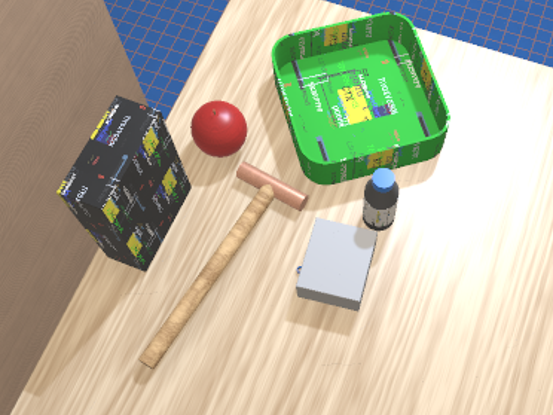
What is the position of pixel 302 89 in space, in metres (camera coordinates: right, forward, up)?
(0.044, 1.110, 0.185)

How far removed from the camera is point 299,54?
3.695 feet

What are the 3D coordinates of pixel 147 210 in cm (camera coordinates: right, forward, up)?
(-16.9, 93.1, -0.5)

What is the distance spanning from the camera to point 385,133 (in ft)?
3.489

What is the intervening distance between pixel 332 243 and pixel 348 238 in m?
0.024

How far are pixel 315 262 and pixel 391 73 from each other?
36.6 cm

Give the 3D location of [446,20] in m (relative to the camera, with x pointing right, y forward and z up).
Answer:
(0.515, 2.083, 0.562)

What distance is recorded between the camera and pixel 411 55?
111.6cm

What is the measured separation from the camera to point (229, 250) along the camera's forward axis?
0.971 meters

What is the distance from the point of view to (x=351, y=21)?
1090mm

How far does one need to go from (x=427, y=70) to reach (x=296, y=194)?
28.0 cm

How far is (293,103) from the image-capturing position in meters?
1.100

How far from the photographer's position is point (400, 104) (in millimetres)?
1085

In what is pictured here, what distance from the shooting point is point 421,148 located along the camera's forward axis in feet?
3.284

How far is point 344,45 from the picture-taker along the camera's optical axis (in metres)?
1.132
